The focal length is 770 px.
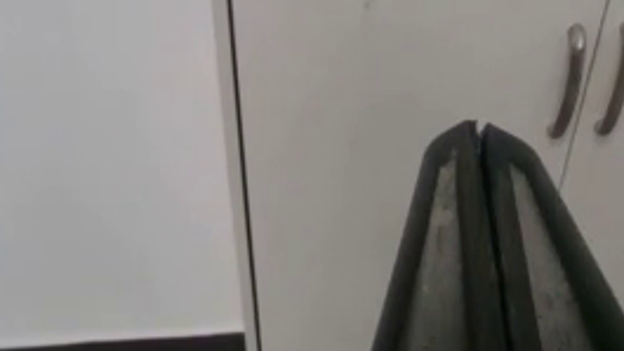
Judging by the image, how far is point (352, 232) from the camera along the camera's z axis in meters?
0.487

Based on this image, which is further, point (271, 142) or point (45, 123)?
point (45, 123)

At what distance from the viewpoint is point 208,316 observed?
87.5 centimetres

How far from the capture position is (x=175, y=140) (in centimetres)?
71.8

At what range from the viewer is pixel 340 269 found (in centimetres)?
50.7

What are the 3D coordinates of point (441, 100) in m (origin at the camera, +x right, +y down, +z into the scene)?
(0.073, -0.042, 0.428)

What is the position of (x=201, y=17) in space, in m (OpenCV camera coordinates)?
(-0.087, -0.127, 0.641)

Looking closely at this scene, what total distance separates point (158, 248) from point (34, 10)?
270mm

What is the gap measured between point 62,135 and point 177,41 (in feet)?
0.464

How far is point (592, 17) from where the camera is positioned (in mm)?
401

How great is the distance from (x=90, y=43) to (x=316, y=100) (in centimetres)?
30.3

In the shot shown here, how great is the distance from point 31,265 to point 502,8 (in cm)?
58.5

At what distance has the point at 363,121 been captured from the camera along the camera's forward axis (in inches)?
16.95

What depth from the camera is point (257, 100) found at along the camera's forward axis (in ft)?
1.358

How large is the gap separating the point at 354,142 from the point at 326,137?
0.017 metres

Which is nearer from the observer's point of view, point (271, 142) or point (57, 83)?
point (271, 142)

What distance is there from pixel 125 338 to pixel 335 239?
47.4cm

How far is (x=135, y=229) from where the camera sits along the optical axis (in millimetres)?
785

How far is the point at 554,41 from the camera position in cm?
40.9

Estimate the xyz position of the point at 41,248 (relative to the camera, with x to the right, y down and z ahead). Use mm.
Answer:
(-260, 71, 796)
